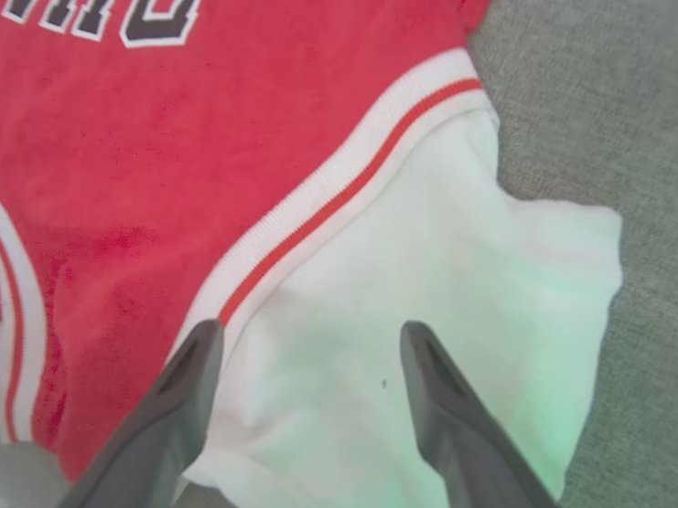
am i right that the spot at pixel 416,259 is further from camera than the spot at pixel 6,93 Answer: Nope
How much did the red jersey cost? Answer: Can't tell from the photo
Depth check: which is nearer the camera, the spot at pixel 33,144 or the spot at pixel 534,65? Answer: The spot at pixel 534,65
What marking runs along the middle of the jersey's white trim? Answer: A red stripe
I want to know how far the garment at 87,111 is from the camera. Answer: Approx. 6.6 in
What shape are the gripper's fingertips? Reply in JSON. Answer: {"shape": "rounded"}
